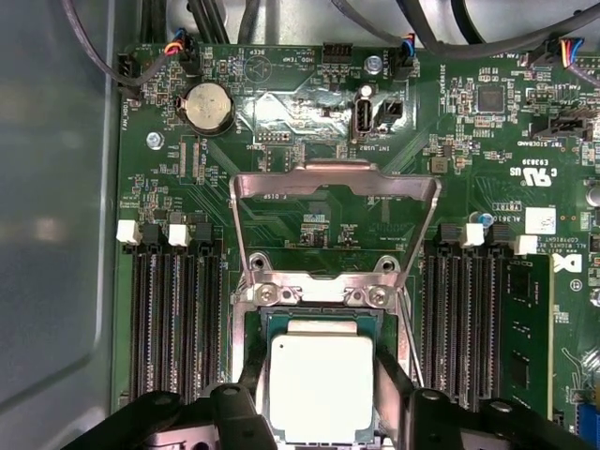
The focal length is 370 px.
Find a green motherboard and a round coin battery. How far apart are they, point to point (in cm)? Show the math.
Green motherboard: pixel (309, 141), depth ≈ 16.4 cm
Round coin battery: pixel (208, 105), depth ≈ 15.8 cm
Gap in the image plane ≈ 4.6 cm
Depth gap = 16.4 − 15.8 = 0.6 cm
Straight-line distance = √(gap in the image plane² + depth gap²) = √(4.6² + 0.6²) = 4.6 cm
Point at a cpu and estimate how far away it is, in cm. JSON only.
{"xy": [321, 388], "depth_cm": 14.9}
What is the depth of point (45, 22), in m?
0.121
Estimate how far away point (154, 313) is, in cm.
16.0
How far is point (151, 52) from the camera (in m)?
0.165
